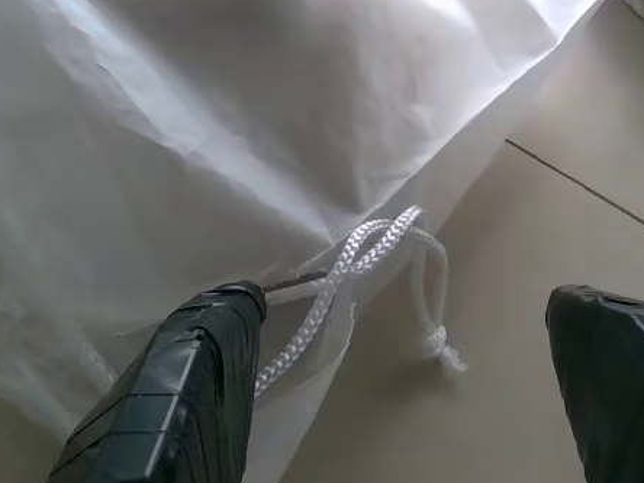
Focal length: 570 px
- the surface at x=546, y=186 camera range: 191 mm
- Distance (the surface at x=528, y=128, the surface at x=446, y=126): 85 mm
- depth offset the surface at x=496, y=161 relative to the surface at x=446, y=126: 60 mm
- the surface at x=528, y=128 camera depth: 205 mm
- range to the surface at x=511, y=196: 186 mm
